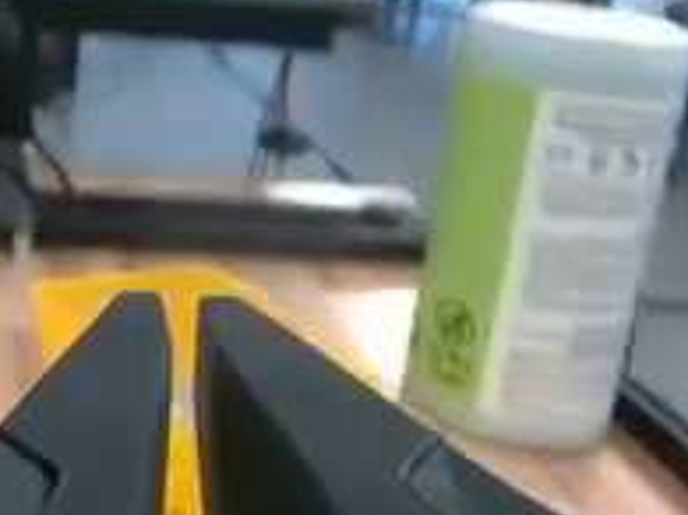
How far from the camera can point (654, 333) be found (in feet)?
10.719

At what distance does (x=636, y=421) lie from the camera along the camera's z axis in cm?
65.2

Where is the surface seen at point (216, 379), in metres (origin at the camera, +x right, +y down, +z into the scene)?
(-0.010, 0.010, 0.093)

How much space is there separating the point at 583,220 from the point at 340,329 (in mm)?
195

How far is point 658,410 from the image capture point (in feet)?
2.132

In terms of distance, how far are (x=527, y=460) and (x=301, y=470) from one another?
0.549 meters

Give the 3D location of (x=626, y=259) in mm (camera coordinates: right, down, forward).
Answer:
(130, -1, 593)

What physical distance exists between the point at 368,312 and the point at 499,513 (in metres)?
0.684

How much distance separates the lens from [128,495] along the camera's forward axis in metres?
0.067

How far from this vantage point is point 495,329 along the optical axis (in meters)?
0.598

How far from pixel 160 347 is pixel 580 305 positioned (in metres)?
0.514

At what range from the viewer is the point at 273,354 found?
91 millimetres

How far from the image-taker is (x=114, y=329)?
95 mm

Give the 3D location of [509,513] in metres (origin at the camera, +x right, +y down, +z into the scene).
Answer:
(0.009, 0.014, 0.070)

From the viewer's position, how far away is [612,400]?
63.1cm

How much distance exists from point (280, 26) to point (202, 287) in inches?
22.31

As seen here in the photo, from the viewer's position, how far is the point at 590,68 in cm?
55.7

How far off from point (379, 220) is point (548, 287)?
1.038ft
